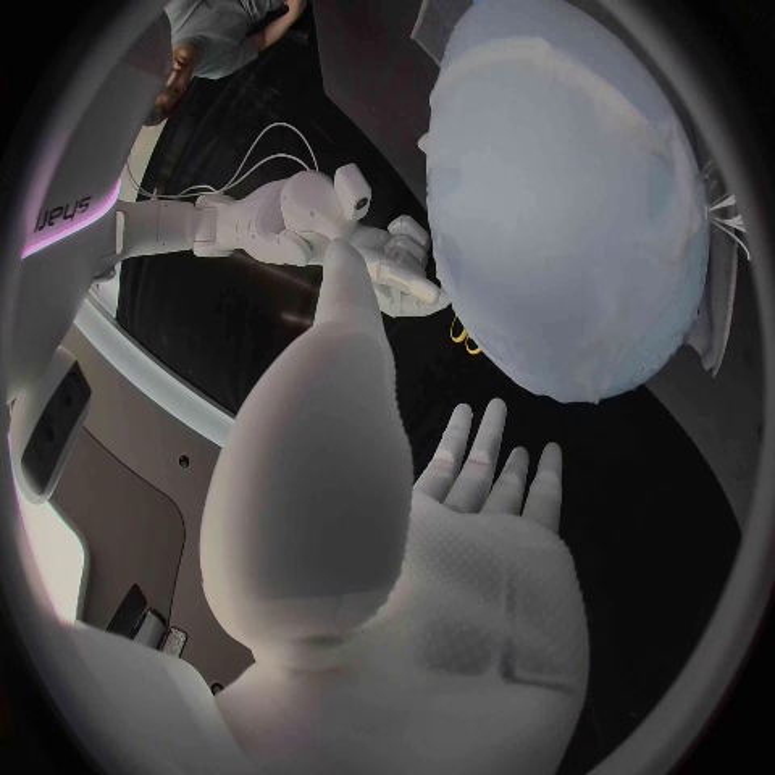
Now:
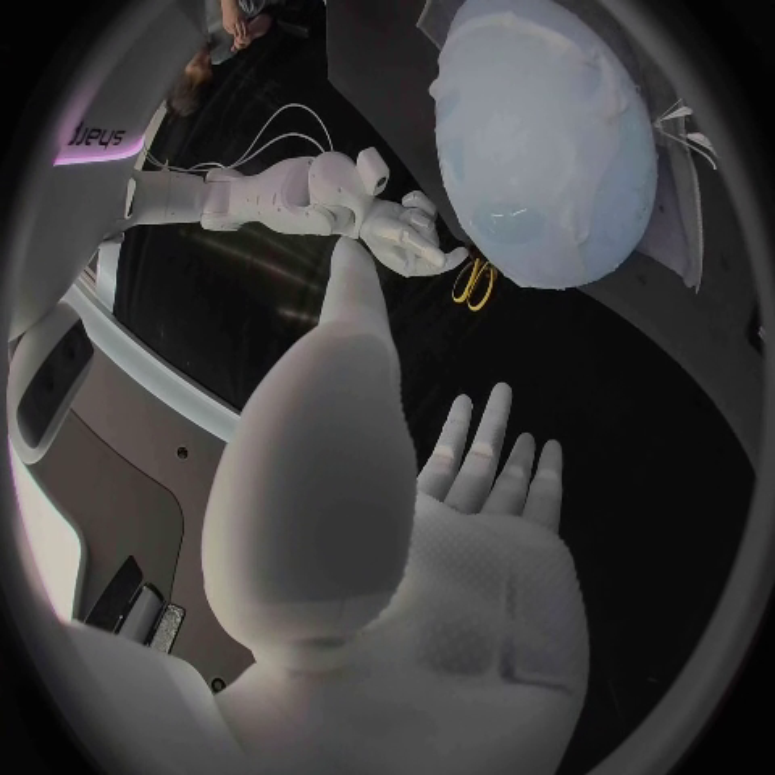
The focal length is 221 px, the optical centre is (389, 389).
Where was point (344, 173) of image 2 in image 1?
[320, 194]
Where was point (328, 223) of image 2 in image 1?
[302, 253]
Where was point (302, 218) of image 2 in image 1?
[275, 246]
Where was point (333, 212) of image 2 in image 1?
[307, 240]
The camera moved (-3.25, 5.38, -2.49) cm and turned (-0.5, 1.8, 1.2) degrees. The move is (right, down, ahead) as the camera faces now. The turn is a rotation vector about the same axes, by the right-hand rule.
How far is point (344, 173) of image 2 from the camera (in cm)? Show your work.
In image 1: (320, 194)
Lens distortion: too large to triangulate
Depth ≈ 25.3 cm
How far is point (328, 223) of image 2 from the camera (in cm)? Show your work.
In image 1: (302, 253)
Lens distortion: too large to triangulate
Depth ≈ 28.1 cm
